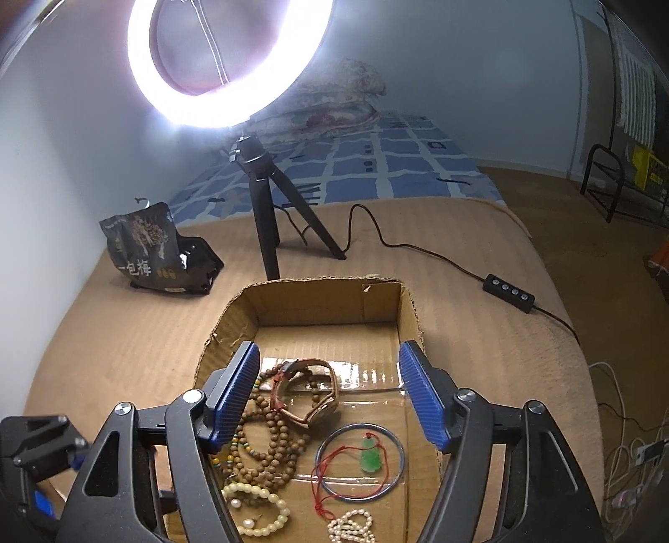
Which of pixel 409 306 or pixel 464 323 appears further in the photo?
pixel 464 323

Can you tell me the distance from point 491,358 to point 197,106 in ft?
1.31

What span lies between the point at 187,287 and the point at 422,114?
1438 mm

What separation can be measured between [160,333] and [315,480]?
28.9cm

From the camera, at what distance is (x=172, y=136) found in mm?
748

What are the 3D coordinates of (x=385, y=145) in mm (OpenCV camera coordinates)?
(183, -434, 751)

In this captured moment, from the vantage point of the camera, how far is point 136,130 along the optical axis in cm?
57.2

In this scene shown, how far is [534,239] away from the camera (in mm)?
786

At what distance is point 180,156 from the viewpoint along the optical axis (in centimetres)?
81.1

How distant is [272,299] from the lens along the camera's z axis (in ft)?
0.84

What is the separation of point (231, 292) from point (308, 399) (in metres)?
0.20

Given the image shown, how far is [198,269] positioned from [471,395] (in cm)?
35.8

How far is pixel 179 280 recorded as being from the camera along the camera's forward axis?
13.00 inches

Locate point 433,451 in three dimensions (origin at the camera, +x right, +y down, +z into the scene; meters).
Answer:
(0.064, 0.107, 0.122)

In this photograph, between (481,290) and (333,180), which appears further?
(333,180)

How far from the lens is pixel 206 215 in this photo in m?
0.57

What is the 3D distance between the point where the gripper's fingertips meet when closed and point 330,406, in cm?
9.3

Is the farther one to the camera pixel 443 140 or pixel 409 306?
pixel 443 140

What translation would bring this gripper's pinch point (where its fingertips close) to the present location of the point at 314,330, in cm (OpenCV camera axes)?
(-1.7, 1.9, 14.1)

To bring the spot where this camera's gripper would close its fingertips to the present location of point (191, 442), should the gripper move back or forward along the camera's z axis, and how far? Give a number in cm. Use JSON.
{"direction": "back", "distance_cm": 7.7}

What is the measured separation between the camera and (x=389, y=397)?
0.671 feet

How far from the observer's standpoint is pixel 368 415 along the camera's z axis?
0.20 m

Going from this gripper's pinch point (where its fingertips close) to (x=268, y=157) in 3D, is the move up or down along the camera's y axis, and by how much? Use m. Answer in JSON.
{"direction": "up", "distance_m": 0.167}

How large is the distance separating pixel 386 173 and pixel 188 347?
554mm

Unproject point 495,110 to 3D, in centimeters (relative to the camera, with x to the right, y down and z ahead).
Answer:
(96.4, -97.7, 102.2)

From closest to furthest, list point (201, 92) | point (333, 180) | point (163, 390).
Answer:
1. point (201, 92)
2. point (163, 390)
3. point (333, 180)

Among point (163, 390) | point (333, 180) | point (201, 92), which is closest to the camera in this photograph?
point (201, 92)
